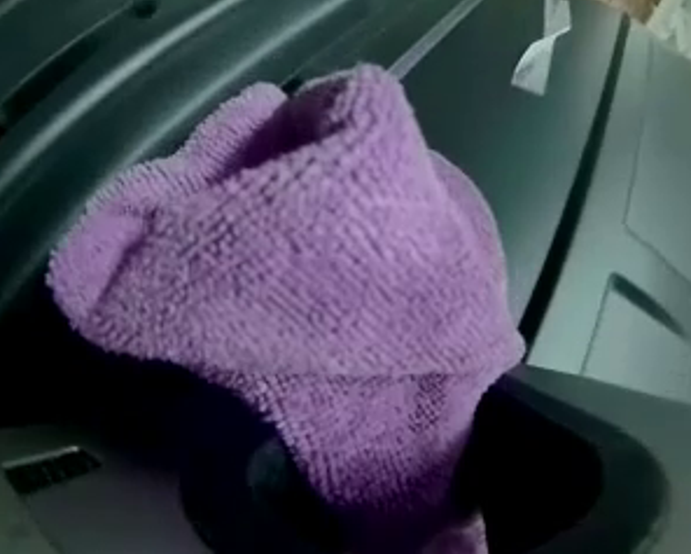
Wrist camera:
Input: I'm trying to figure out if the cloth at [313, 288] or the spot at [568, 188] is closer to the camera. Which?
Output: cloth at [313, 288]
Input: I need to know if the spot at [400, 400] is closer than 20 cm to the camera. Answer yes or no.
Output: yes
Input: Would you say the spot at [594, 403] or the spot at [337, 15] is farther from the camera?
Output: spot at [337, 15]
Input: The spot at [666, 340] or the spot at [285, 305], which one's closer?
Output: spot at [285, 305]
